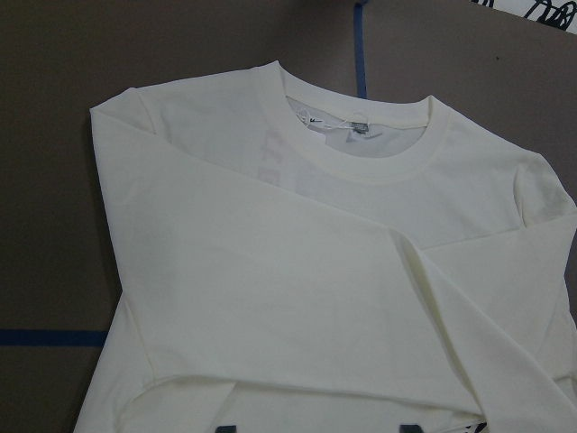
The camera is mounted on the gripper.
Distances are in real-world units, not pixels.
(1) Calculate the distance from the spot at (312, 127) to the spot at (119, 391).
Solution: approximately 260 millimeters
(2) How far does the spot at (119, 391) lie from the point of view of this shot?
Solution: approximately 269 millimeters
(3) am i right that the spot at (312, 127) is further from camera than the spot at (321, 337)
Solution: yes
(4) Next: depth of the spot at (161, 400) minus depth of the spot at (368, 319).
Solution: approximately -65 millimeters
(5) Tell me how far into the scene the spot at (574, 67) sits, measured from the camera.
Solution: approximately 541 millimeters
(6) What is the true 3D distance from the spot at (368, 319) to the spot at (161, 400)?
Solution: approximately 166 millimeters
